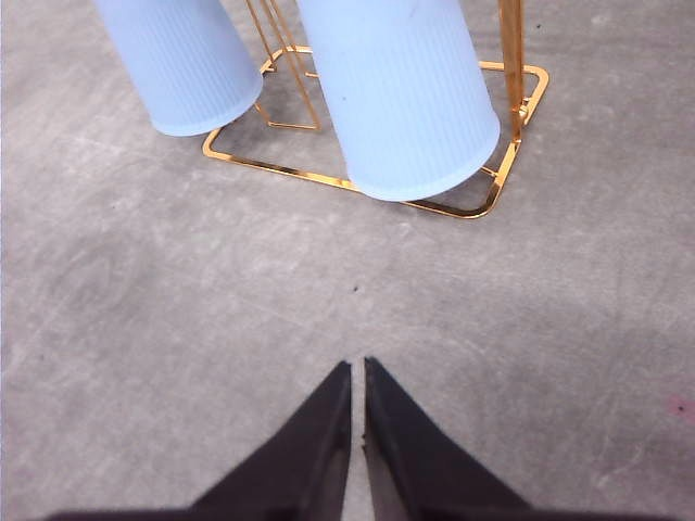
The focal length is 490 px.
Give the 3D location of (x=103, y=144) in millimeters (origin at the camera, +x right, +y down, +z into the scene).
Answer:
(-217, -98, 423)

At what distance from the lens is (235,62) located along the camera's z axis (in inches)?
12.22

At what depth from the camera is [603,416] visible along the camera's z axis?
8.18 inches

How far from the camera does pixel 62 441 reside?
0.892 ft

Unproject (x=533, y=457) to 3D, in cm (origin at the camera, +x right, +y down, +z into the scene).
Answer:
(7.4, 8.3, 20.6)

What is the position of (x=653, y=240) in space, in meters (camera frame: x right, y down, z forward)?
(0.146, -0.009, 0.244)

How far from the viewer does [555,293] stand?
0.242m

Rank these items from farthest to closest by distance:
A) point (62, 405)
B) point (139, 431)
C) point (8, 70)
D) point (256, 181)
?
point (8, 70) > point (256, 181) > point (62, 405) > point (139, 431)

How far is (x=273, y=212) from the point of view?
326mm

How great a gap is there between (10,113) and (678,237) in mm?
588

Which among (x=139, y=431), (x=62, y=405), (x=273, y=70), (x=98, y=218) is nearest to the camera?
(x=139, y=431)

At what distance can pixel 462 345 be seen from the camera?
0.790 ft

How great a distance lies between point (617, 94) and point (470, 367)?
19.6 cm

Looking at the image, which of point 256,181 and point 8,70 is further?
point 8,70

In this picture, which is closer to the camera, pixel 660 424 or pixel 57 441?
pixel 660 424

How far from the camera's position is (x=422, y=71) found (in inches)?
8.11

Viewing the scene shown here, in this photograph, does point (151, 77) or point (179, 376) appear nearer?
point (179, 376)

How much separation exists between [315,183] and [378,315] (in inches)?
4.41

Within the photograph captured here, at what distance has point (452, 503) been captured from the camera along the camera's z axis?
0.068m

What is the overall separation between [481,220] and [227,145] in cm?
20.8

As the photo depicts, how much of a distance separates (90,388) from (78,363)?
0.073ft

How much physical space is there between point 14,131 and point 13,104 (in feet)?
0.175

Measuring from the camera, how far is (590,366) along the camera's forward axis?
22.0 centimetres
